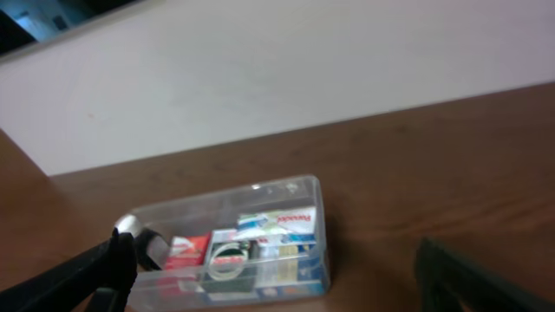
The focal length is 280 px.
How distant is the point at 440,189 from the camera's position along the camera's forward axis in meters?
0.43

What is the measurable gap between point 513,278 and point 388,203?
0.551 feet

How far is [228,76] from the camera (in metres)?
0.66

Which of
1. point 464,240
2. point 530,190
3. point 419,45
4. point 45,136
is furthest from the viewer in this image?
point 45,136

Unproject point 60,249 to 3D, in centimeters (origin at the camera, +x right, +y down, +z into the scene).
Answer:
(-46.3, 20.4, 60.0)

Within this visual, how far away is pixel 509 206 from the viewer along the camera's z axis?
0.37 meters

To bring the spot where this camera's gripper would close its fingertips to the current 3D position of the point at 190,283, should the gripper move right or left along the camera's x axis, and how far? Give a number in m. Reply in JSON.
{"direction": "left", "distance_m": 0.109}

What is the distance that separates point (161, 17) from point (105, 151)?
498 mm

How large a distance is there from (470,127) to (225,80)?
521mm

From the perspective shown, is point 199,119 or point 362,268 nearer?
point 362,268

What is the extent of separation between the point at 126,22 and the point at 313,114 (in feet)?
1.56

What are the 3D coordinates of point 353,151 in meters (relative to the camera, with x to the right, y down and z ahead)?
(0.159, -0.007, 0.569)

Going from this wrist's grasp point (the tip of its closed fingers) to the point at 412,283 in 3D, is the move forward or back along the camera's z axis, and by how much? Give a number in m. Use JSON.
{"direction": "forward", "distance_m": 0.235}

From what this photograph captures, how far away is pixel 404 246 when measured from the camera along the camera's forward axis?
1.214 feet

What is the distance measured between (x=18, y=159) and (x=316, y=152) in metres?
0.97

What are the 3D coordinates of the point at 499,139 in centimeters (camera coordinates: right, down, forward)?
(37.9, -2.5, 47.0)

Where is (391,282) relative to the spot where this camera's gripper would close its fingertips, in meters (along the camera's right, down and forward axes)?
(0.142, 0.120, 0.244)

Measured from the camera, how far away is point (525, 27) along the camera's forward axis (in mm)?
507

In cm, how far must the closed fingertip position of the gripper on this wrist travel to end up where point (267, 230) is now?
30.7

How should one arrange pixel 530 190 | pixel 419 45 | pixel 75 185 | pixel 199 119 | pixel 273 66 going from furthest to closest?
pixel 75 185 → pixel 199 119 → pixel 273 66 → pixel 419 45 → pixel 530 190

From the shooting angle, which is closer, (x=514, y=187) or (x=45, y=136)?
(x=514, y=187)

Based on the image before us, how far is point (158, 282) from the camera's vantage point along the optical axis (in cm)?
36.4

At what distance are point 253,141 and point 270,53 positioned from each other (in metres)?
0.22

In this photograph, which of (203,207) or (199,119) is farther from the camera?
(199,119)

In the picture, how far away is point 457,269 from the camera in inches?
2.90

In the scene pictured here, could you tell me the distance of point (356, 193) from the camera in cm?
47.4

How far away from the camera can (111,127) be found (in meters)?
0.83
